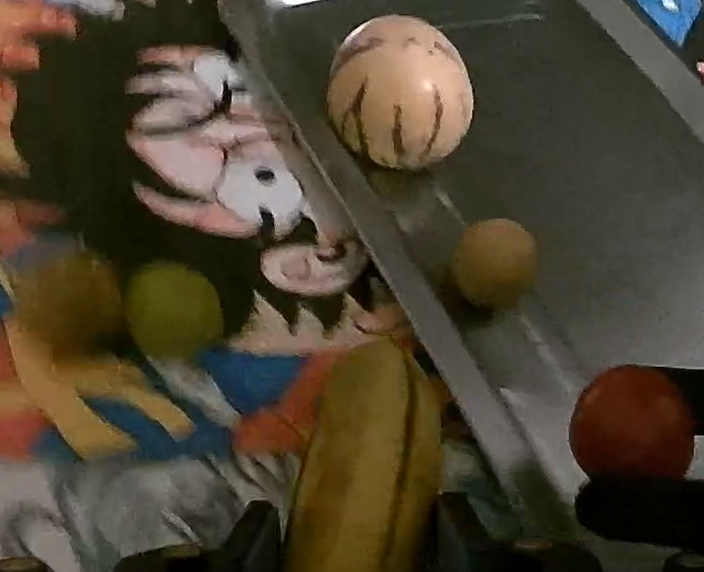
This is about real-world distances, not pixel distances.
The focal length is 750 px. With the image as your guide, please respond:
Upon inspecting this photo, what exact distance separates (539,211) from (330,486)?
6.47 inches

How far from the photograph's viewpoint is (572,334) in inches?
9.45

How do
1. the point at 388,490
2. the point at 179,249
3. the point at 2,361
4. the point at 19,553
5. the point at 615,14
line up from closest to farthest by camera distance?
1. the point at 388,490
2. the point at 19,553
3. the point at 2,361
4. the point at 179,249
5. the point at 615,14

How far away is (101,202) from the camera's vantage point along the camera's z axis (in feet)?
0.747

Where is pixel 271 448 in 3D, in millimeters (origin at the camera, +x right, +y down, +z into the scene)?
(-21, 43, 193)

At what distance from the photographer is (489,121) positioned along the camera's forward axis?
0.956ft

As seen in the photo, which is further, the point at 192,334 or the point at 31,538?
the point at 192,334

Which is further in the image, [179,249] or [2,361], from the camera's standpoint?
[179,249]

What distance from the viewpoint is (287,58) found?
0.283 m

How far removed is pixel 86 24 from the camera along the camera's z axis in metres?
0.278

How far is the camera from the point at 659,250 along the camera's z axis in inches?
10.69

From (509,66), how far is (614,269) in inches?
4.26

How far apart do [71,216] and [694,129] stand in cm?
27.0

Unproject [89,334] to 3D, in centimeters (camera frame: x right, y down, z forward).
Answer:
(-7.0, 1.2, 19.1)

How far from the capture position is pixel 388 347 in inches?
6.42

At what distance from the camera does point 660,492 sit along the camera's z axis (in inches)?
5.74

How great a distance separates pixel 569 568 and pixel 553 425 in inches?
5.18

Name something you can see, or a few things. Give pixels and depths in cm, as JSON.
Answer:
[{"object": "banana", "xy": [358, 526], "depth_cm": 13.0}, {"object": "metal tray", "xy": [680, 163], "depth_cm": 30.4}]
